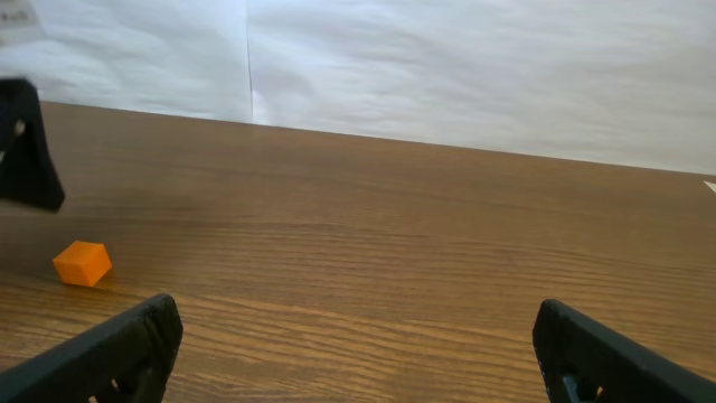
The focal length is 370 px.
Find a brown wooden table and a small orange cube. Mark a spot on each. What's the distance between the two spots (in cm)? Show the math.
Brown wooden table: at (425, 225), depth ≈ 43.0 cm
Small orange cube: at (82, 265), depth ≈ 30.2 cm
Difference in the image plane ≈ 31.0 cm
Depth difference = 43.0 - 30.2 = 12.8 cm
Straight-line distance = √(difference in the image plane² + depth difference²) = √(31.0² + 12.8²) = 33.5 cm
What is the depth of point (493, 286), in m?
0.35
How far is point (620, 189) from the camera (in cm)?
54.6
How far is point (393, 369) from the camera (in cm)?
27.1
